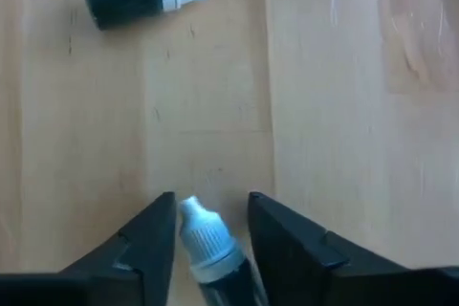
Give your best guess for how wide the white cap seen at (216, 256) is.
=> 1.4 cm.
What does the white cap seen at (216, 256) measure lengthwise?
A: 1.3 cm B: 2.7 cm
=> B
what depth is the white cap seen at (216, 256) at
A: 8.9 cm B: 4.7 cm
=> A
